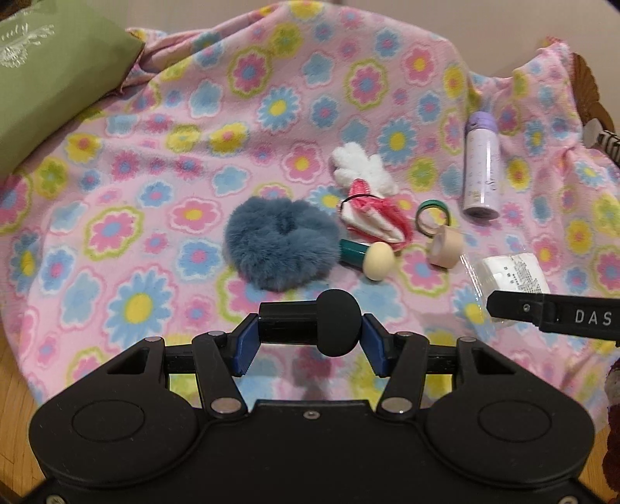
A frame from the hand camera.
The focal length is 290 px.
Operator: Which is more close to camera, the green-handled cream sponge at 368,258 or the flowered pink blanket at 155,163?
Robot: The green-handled cream sponge
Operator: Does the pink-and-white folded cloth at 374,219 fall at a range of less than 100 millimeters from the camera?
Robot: No
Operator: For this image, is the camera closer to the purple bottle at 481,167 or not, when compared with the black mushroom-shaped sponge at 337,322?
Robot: No
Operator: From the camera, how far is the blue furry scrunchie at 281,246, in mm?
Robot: ~242 millimeters
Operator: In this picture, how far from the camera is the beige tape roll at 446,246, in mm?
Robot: ~291 millimeters
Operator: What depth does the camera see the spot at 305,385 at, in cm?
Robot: ~19.5 centimeters
